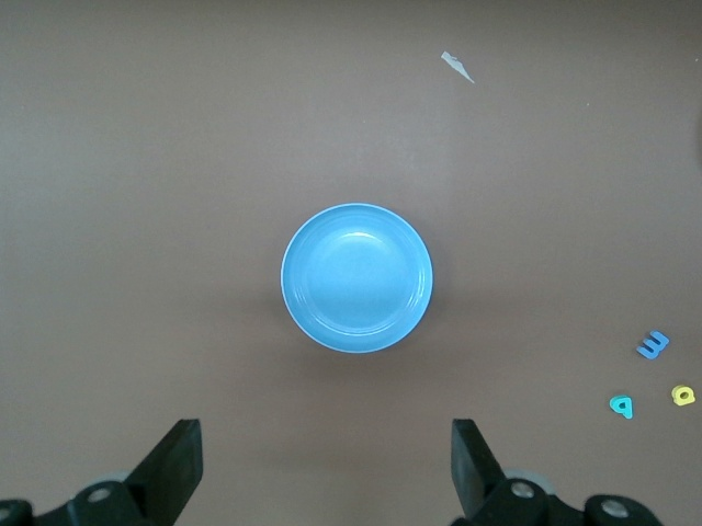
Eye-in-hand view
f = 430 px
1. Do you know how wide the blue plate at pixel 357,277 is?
About 0.196 m across.
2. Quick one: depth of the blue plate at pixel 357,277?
0.568 m or so.
